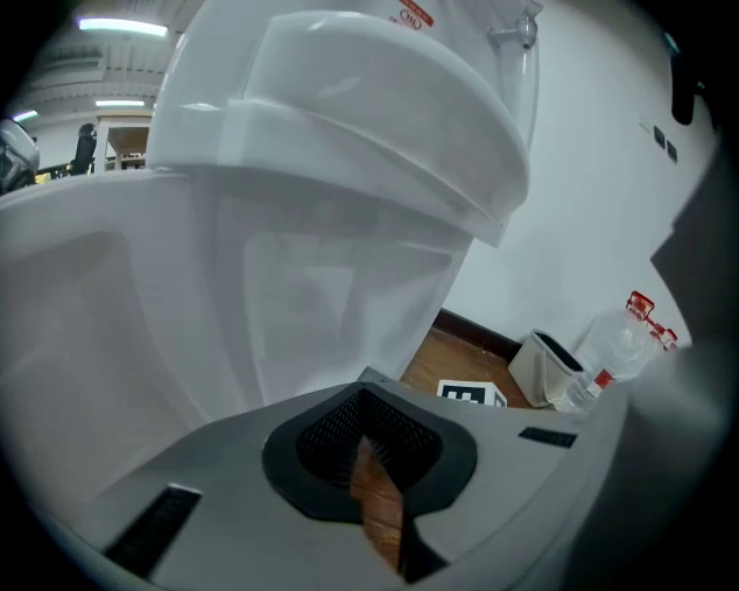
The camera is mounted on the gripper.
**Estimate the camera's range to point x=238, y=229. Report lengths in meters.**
0.071 meters

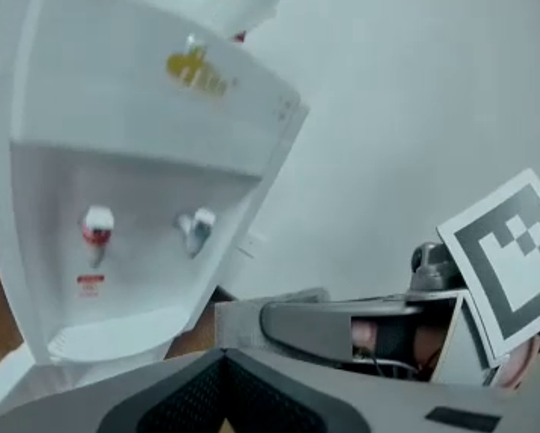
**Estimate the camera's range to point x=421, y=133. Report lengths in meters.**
0.644 meters

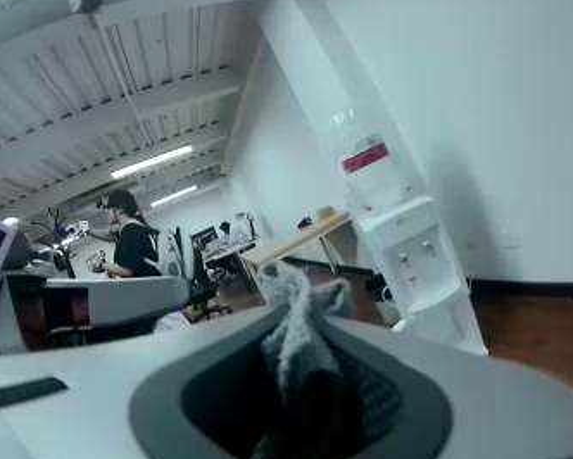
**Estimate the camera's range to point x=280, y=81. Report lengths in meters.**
2.267 meters

